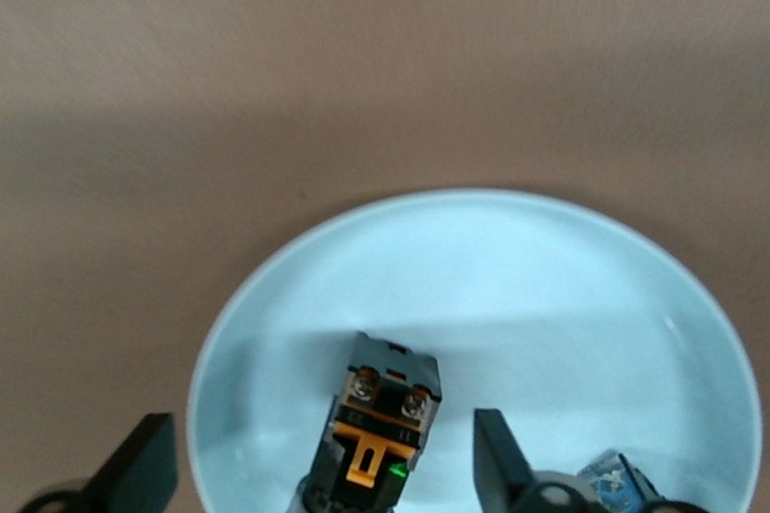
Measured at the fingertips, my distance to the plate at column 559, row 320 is 0.084 m.
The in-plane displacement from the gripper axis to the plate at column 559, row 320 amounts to 0.076 m right and 0.026 m up.
